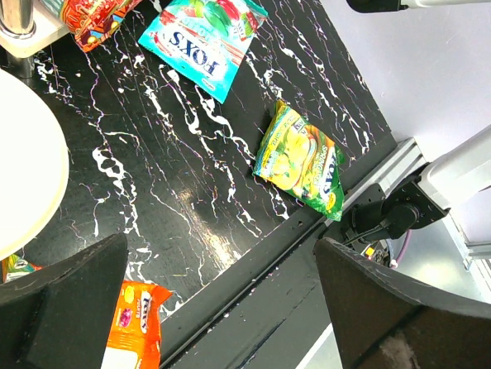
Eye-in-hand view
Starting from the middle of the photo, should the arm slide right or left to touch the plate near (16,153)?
Left
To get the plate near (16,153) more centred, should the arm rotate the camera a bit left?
Yes
